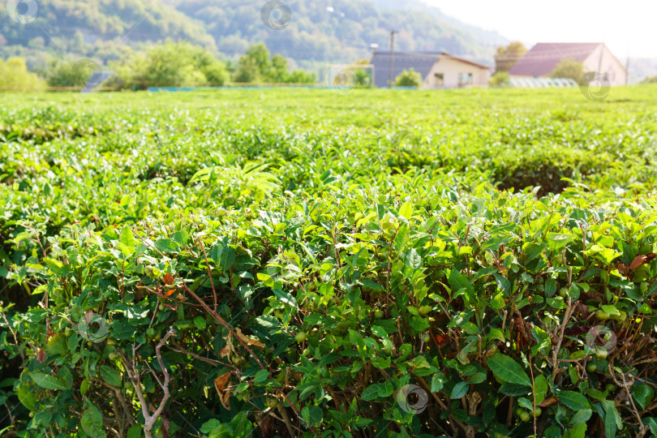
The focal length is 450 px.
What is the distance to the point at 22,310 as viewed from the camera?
3.07 meters

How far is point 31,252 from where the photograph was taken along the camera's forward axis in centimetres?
268

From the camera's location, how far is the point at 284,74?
243 ft

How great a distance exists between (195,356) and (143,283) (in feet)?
1.08

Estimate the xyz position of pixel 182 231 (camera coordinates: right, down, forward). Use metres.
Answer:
(-0.53, 0.05, 1.63)

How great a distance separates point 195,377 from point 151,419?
32cm

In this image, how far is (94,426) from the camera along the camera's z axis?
1.69 meters

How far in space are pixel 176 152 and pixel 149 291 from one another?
2988 millimetres

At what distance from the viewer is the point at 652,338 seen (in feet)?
4.90

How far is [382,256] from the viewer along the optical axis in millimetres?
1486

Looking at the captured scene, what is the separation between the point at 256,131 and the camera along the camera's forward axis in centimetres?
504

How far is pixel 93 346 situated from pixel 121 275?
294 mm

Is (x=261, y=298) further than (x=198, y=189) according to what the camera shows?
No

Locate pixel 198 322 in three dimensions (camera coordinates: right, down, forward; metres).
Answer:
(-0.44, 0.35, 1.53)

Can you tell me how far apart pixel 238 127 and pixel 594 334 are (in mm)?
4940

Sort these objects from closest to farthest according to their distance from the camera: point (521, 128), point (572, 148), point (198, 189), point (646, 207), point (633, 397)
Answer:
point (633, 397)
point (646, 207)
point (198, 189)
point (572, 148)
point (521, 128)

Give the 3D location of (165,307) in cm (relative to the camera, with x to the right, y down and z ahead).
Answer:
(-58, 31, 159)

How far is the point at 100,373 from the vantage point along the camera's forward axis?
167 cm

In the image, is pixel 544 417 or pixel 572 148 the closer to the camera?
pixel 544 417

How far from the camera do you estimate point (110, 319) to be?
5.28ft

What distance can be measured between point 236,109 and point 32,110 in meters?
3.73

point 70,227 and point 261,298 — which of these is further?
point 70,227

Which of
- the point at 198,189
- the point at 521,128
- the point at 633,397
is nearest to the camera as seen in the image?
the point at 633,397
